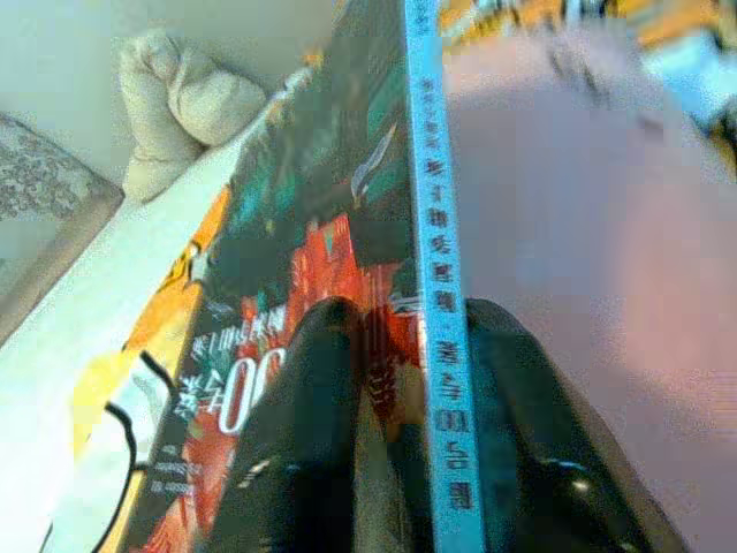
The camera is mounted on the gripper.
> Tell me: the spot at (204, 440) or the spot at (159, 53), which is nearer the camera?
spot at (204, 440)
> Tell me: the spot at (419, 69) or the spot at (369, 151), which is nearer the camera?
spot at (419, 69)
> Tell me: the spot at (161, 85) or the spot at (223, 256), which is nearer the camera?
spot at (223, 256)
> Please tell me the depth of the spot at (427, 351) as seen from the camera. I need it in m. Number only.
0.08
